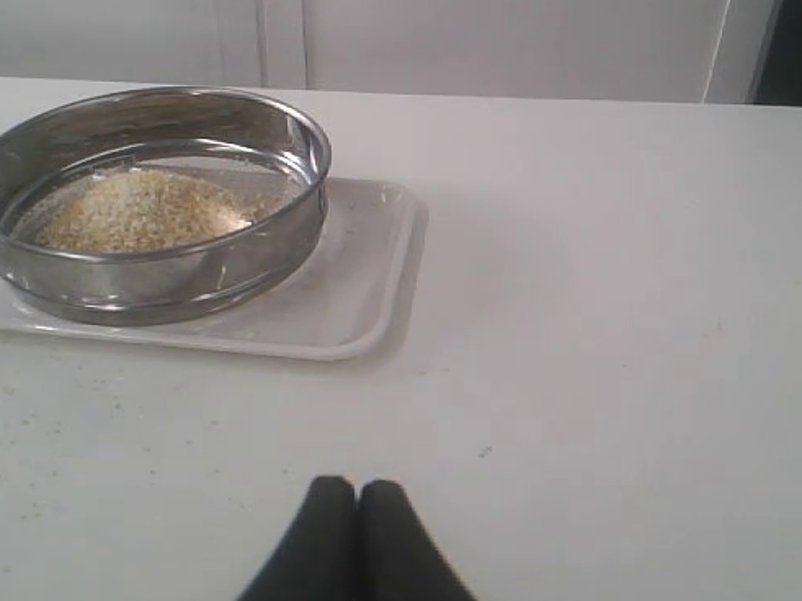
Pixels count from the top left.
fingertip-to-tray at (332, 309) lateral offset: left by 1.0cm
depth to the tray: 45.4cm
